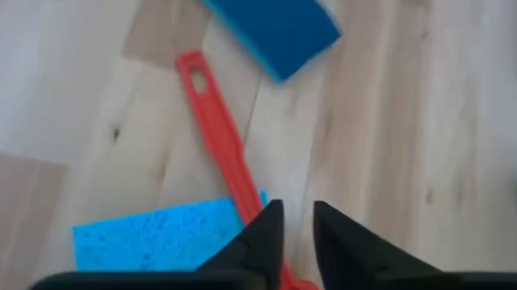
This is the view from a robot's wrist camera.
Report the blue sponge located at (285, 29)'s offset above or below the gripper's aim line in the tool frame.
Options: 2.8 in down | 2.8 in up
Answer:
2.8 in up
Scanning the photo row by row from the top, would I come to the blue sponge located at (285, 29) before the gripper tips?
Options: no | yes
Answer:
yes
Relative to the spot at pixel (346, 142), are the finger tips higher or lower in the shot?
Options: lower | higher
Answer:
lower
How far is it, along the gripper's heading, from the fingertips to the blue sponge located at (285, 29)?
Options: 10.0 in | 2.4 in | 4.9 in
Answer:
4.9 in
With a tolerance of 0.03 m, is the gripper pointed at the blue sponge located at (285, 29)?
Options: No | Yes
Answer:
No
